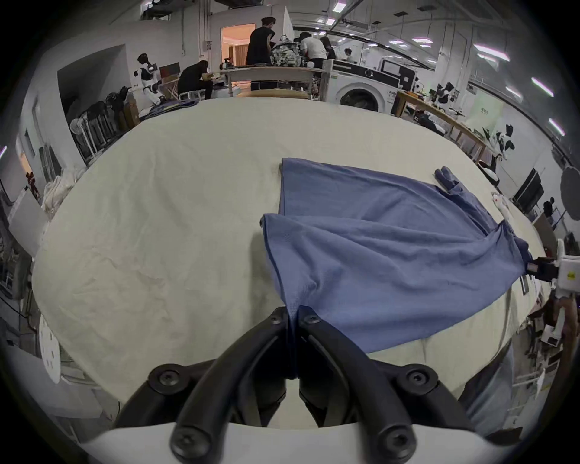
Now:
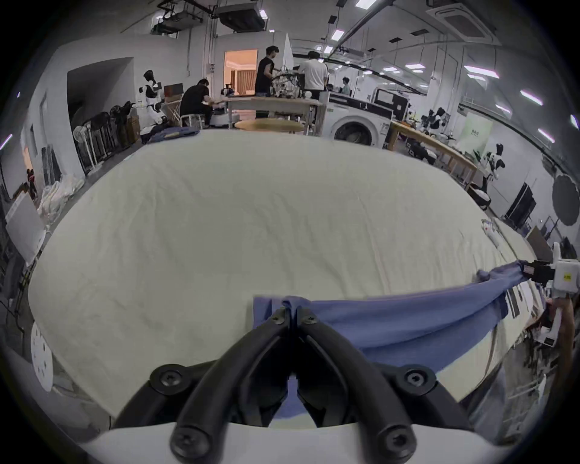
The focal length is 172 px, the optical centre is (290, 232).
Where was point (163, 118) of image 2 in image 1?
[161, 98]
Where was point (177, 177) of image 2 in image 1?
[178, 140]
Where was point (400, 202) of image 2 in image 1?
[410, 162]
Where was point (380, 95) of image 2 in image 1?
[386, 66]
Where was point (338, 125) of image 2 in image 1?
[343, 92]
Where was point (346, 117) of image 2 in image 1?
[350, 84]
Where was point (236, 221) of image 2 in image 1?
[240, 172]
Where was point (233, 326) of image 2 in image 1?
[235, 276]
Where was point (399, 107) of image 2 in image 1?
[406, 79]
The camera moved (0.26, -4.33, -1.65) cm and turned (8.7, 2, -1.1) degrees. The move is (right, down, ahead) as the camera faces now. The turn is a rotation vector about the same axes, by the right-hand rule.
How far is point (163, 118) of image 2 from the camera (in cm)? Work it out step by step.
In image 1: (161, 98)
Lens distortion: too large to triangulate
Depth by eye ≈ 220.1 cm
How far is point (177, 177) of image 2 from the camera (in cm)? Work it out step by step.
In image 1: (178, 140)
Lens distortion: too large to triangulate
Depth by eye ≈ 40.2 cm
